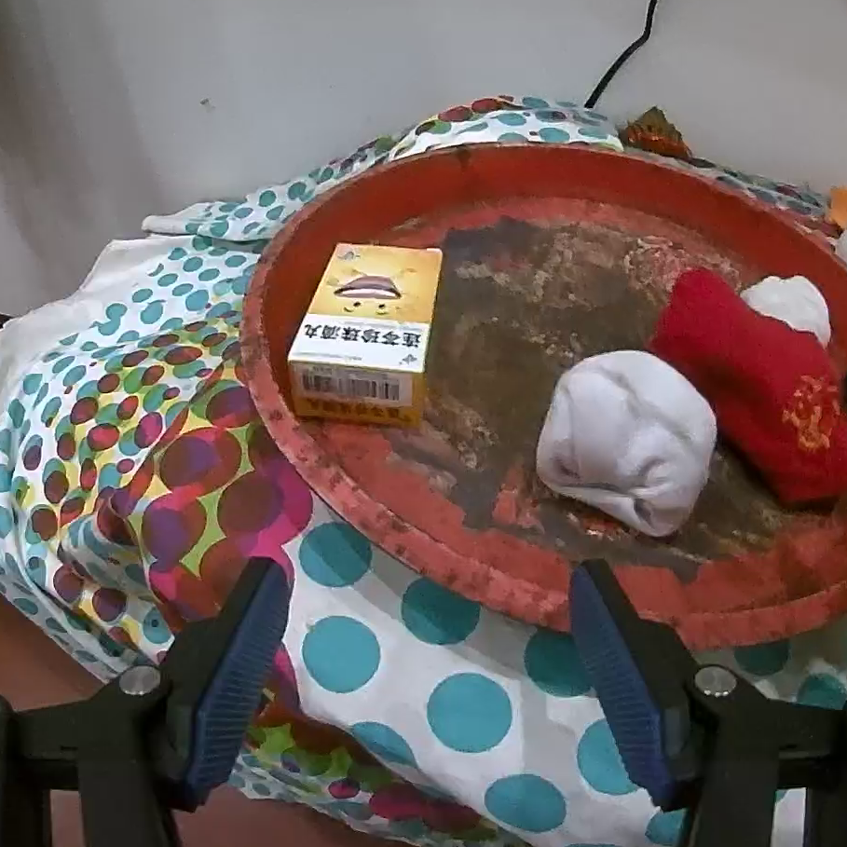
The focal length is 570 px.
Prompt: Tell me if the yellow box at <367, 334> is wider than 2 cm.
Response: Yes.

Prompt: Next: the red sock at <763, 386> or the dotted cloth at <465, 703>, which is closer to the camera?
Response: Going with the dotted cloth.

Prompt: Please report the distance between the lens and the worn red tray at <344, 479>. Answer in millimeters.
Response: It's about 159 mm away.

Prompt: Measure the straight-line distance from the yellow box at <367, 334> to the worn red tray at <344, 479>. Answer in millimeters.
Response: They're about 73 mm apart.

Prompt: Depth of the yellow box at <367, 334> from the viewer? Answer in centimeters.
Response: Looks like 21.4 cm.

